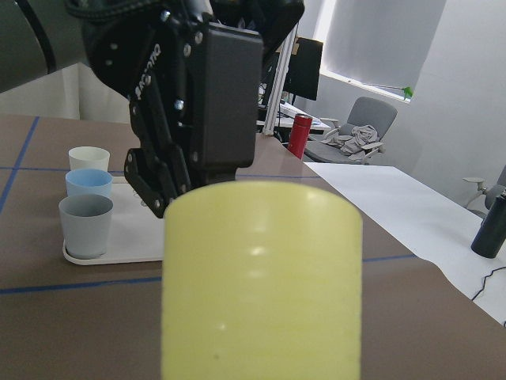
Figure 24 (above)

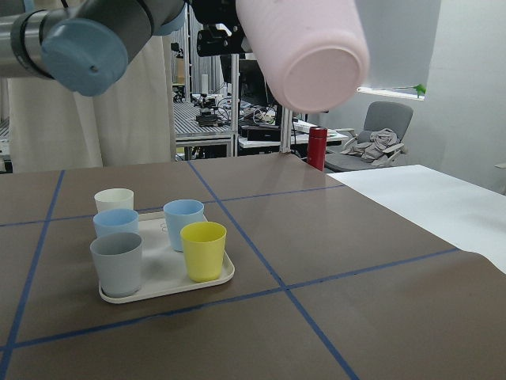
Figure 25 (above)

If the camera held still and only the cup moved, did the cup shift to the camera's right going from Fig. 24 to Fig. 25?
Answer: Yes
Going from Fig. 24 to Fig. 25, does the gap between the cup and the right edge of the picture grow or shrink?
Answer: Shrink
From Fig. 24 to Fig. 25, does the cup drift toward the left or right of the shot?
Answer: Right
